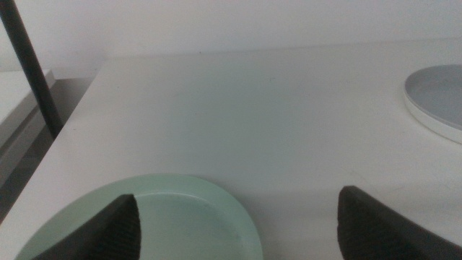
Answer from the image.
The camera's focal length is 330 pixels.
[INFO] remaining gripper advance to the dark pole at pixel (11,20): 27.7 cm
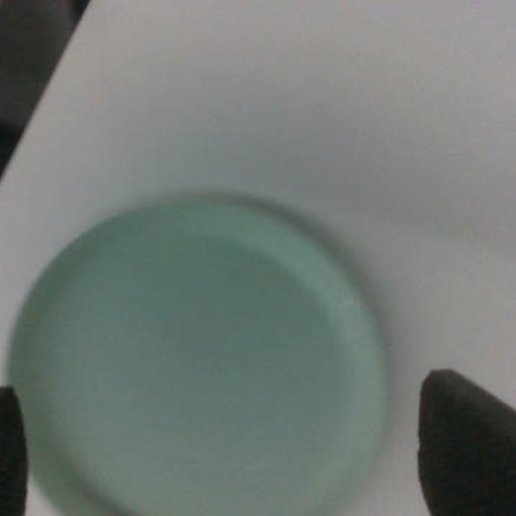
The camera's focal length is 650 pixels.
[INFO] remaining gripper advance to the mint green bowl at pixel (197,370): 19.0 cm
